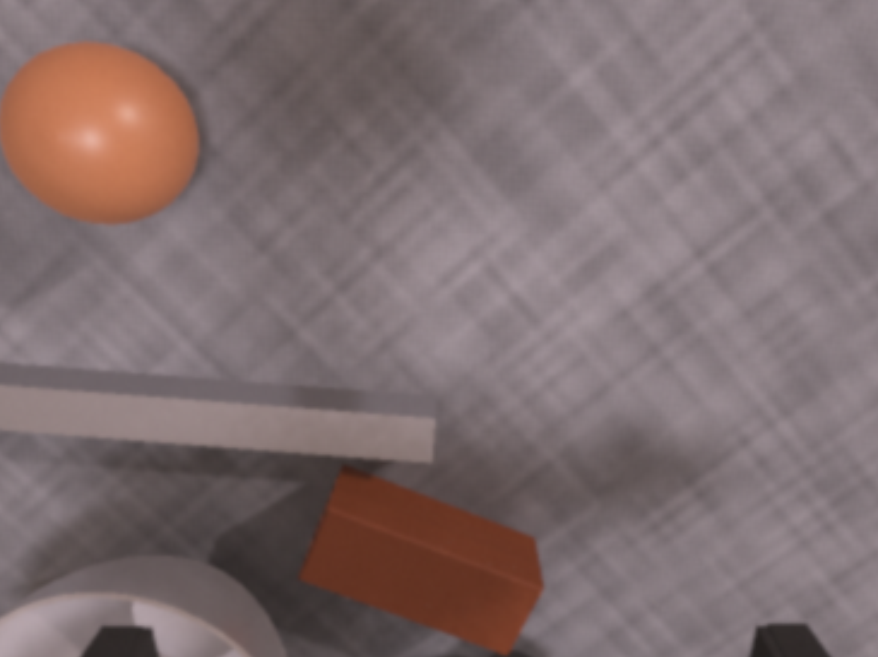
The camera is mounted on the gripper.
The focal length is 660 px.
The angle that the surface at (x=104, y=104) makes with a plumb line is 55 deg.
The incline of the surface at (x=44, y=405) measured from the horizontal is 0 deg.
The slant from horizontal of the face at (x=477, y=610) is 0 deg.
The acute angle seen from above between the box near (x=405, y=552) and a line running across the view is 23 deg.
